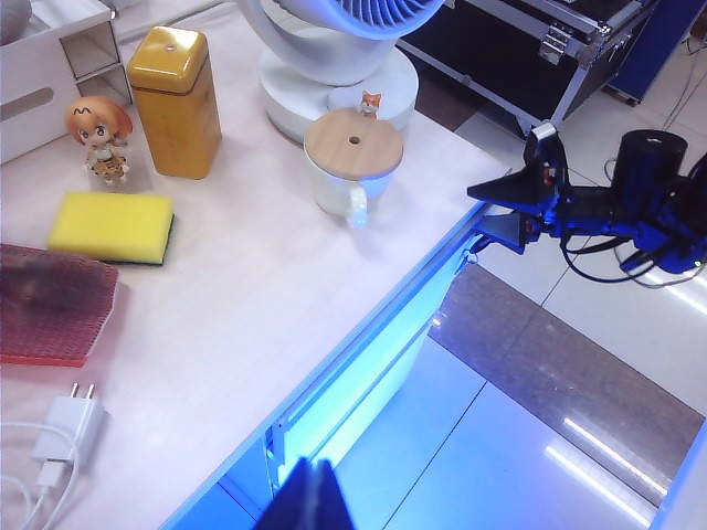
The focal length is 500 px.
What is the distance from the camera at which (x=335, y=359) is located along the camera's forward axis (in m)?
0.487

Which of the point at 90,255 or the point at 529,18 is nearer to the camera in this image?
the point at 90,255

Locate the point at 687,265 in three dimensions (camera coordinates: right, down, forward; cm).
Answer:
(31.7, -0.1, 49.2)

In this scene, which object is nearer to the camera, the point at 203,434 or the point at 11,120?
the point at 203,434

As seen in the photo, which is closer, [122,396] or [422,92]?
[122,396]

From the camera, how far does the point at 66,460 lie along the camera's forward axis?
1.227 feet

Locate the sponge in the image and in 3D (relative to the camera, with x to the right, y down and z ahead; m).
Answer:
[112, 229], at (-0.242, -0.036, 0.487)

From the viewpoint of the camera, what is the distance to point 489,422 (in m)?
1.238

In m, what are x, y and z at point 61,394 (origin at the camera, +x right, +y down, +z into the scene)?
(-0.252, 0.107, 0.421)

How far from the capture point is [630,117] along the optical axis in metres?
2.031

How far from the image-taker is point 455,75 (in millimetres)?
1825

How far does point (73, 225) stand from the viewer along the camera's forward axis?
0.484m

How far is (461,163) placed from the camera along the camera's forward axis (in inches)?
25.47

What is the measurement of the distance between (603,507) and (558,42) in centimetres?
128.2

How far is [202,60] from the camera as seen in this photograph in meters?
0.510

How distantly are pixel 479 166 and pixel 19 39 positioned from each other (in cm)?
52.3

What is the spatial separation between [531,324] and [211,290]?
3.686 ft

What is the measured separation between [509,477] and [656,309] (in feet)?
2.381
